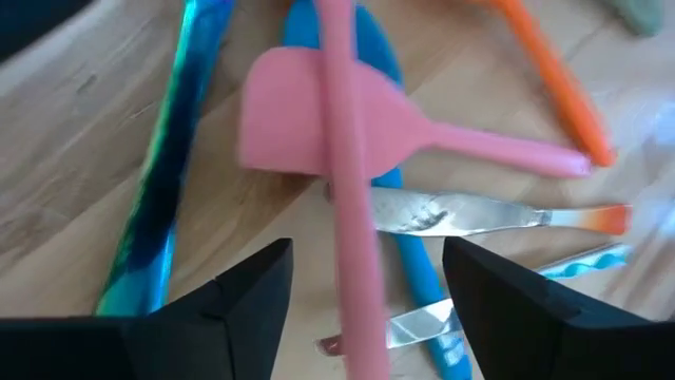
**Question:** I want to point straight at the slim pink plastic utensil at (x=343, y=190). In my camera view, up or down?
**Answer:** Up

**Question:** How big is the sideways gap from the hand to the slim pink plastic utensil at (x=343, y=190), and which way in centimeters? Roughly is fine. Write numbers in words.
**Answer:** Left by one centimetre

